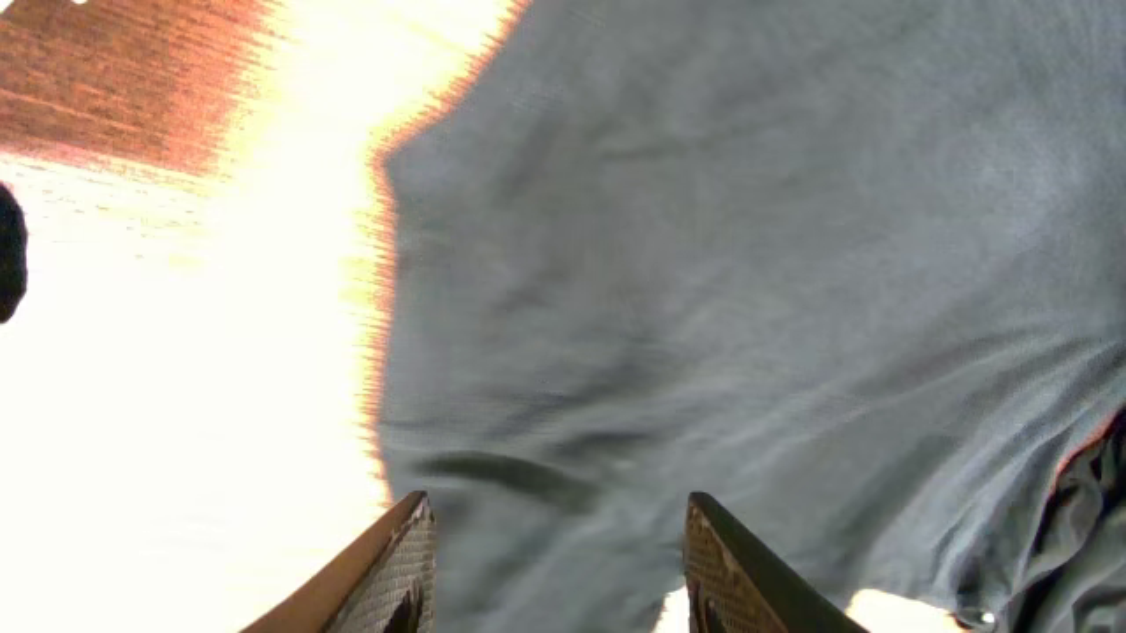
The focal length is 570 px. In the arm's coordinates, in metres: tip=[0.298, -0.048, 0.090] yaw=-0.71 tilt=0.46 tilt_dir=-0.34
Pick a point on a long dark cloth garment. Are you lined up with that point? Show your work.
Long dark cloth garment: at (760, 291)
Going straight down, the gripper lands at: (424, 335)
Gap right in the image ≈ 0.144 m
Gap up in the image ≈ 0.001 m
Image right, in the arm's axes = (cos(yaw), sin(yaw)) = (cos(-0.71), sin(-0.71)) = (0.758, -0.652)
Image up, in the arm's axes = (-sin(yaw), cos(yaw)) = (0.652, 0.758)
Move = gap right * image right + gap up * image up = 0.144 * (0.758, -0.652) + 0.001 * (0.652, 0.758) = (0.110, -0.093) m
Goal = tip + move = (0.298, -0.048) + (0.110, -0.093) = (0.408, -0.141) m
Distance to move = sqrt(0.110^2 + (-0.093)^2) = 0.144 m
Lined up (within 0.02 m)? 0.144 >= 0.02, so no
